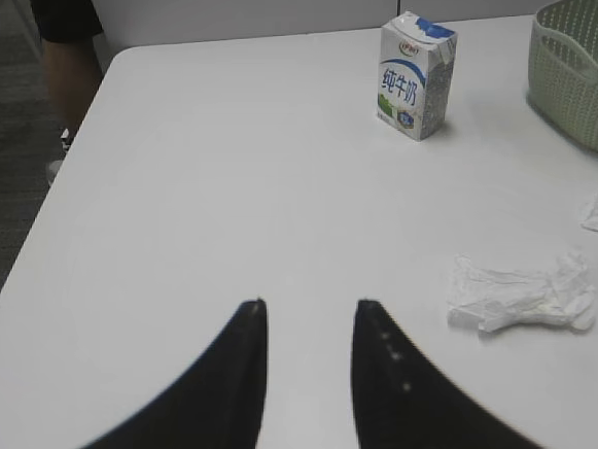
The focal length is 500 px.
Operator: Point x=529, y=69 vs the basket located at x=583, y=70: is the first one nearer the camera?
A: Yes B: No
Robot: B
Operator: Which is closest to the camera between point x=128, y=388 and point x=548, y=137?
A: point x=128, y=388 B: point x=548, y=137
Robot: A
Operator: Point x=453, y=219 — depth?
A: 859 mm B: 1652 mm C: 446 mm
Robot: C
